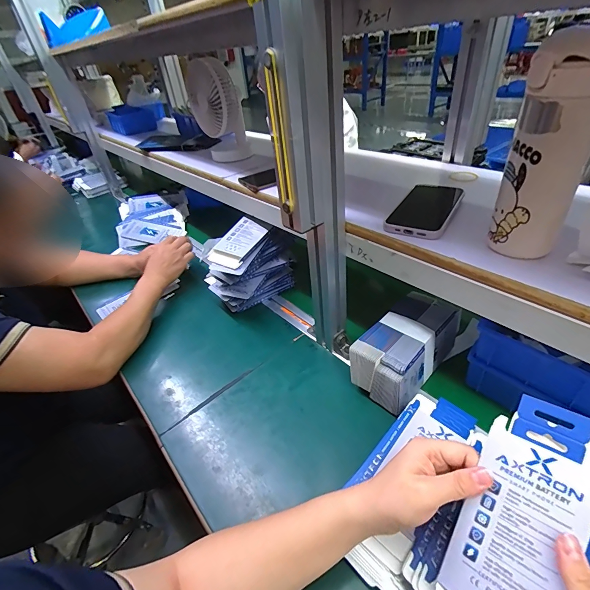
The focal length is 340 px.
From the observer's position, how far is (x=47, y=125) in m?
2.018

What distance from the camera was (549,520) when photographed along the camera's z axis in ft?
0.837

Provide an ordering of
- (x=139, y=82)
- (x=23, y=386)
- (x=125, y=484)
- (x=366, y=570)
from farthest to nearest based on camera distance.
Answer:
(x=139, y=82) > (x=125, y=484) > (x=23, y=386) > (x=366, y=570)

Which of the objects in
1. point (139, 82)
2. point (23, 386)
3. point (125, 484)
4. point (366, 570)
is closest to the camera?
point (366, 570)

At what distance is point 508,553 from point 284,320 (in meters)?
0.472

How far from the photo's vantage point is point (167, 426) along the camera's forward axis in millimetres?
514

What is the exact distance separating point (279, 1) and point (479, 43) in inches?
15.21

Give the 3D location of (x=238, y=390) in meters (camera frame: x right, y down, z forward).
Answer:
(-0.093, 0.157, 0.554)

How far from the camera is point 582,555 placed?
23.5 cm

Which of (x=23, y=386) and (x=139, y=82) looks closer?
(x=23, y=386)

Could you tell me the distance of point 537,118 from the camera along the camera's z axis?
0.981 feet

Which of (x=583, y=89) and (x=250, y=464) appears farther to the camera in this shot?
(x=250, y=464)

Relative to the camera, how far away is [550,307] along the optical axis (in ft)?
1.028

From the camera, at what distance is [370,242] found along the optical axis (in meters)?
0.460

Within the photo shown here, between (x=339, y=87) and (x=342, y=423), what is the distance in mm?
430

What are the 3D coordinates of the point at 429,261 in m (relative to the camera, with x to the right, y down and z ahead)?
(0.158, -0.039, 0.393)

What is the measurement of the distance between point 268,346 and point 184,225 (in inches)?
23.44

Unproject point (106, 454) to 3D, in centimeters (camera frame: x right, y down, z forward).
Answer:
(-44.4, 37.6, 79.3)

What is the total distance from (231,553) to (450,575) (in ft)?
0.639

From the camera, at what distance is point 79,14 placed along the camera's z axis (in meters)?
1.081

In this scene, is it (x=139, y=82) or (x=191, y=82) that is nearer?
(x=191, y=82)

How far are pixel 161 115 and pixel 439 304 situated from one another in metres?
1.298

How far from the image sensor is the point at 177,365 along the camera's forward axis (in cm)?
62.5
